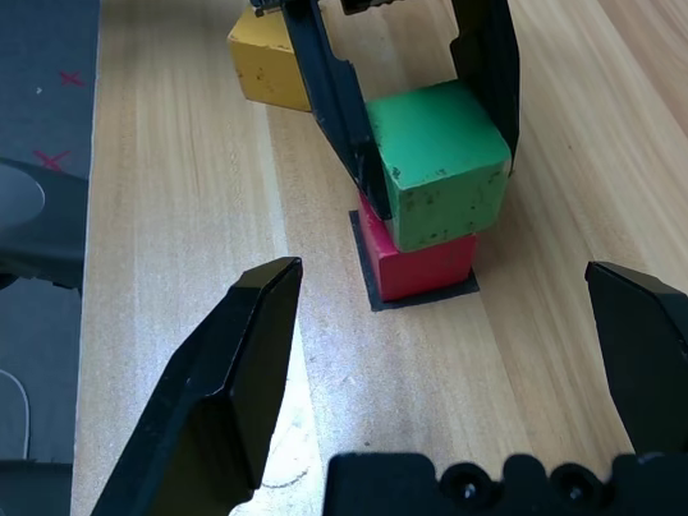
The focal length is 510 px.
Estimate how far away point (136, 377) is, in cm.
20.7
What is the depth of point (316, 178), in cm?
26.0
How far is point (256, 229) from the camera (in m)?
0.244
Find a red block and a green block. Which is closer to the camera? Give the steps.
Red block: pixel (421, 265), depth ≈ 20.8 cm
Green block: pixel (443, 162), depth ≈ 16.7 cm
Compare the depths: 16.7 < 20.8
Closer to the camera: green block
